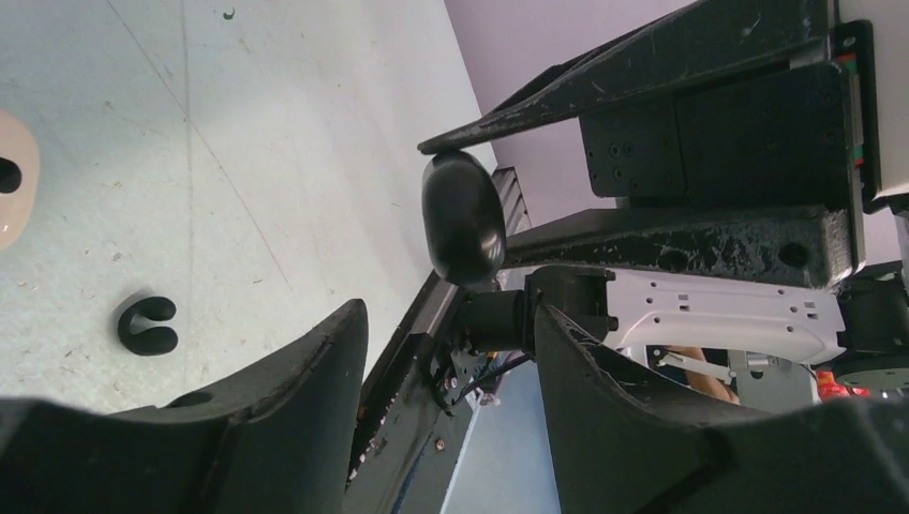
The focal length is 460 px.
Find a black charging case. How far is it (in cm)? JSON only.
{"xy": [463, 227], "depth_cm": 13.2}
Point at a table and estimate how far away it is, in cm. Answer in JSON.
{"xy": [300, 129], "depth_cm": 31.7}
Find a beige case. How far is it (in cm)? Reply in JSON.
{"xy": [13, 198], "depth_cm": 15.6}
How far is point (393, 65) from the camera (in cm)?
44.2
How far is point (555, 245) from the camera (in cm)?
16.2
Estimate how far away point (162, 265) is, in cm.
22.0
